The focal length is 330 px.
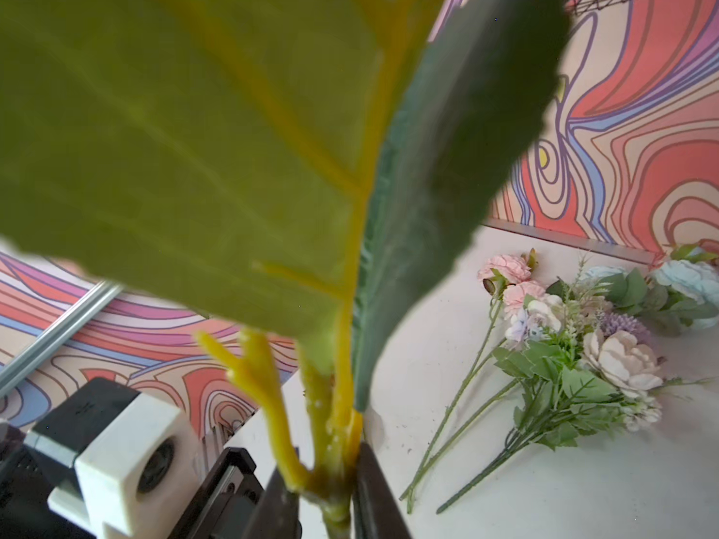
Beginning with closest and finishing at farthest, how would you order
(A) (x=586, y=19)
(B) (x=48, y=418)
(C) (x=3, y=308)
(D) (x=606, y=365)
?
1. (B) (x=48, y=418)
2. (D) (x=606, y=365)
3. (A) (x=586, y=19)
4. (C) (x=3, y=308)

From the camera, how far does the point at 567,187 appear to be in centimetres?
56.9

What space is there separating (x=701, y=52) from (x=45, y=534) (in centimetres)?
62.9

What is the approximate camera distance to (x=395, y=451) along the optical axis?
0.483m

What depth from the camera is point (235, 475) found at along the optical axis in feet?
0.609

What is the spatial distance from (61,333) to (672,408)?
84.9 centimetres

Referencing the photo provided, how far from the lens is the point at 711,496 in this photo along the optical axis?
326 mm

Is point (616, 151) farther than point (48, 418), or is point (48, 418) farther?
point (616, 151)

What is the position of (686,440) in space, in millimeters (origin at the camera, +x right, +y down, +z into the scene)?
(323, 160, 358)

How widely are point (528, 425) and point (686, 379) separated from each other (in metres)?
0.170

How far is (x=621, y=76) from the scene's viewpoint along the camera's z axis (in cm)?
42.6

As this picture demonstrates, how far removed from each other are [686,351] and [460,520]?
0.316 meters

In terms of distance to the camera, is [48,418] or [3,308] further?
[3,308]

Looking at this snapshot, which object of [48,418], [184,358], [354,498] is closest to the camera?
[354,498]

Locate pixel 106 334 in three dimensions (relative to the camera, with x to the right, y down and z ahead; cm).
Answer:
(-47.2, 11.4, 55.7)

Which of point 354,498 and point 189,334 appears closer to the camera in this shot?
point 354,498

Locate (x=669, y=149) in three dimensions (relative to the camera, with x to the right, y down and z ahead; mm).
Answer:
(369, -135, 438)

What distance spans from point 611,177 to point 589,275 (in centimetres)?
14.7

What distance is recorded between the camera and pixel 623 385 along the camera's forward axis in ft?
1.052

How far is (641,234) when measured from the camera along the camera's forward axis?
20.75 inches

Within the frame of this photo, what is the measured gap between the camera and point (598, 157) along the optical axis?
505 millimetres

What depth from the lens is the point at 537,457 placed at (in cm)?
40.2

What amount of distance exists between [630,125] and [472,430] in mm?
418
